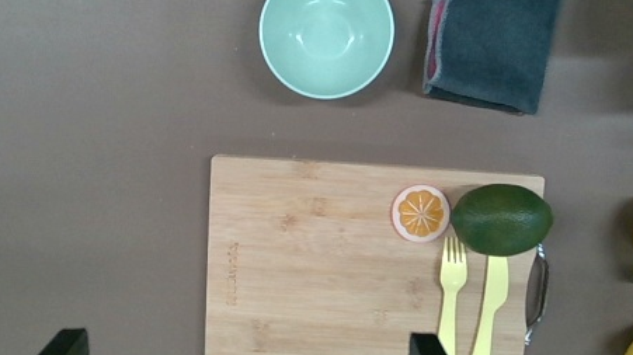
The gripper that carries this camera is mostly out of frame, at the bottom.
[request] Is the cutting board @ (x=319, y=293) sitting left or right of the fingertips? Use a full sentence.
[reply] For alignment with the cutting board @ (x=319, y=293), the direction of travel is right.
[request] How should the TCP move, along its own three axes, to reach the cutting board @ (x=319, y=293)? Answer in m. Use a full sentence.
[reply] Measured from the fingertips in the gripper frame, the cutting board @ (x=319, y=293) lies 0.044 m right, 0.133 m down and 0.376 m forward.
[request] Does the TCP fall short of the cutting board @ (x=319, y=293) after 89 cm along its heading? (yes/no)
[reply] no
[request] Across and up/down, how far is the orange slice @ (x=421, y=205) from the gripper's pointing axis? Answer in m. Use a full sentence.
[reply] To center the orange slice @ (x=421, y=205) on the tool axis, the gripper moves 0.143 m right and 0.039 m down.
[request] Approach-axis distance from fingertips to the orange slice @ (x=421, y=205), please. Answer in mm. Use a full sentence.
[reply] The orange slice @ (x=421, y=205) lies ahead of the gripper tips, along the gripper axis, by 364 mm.
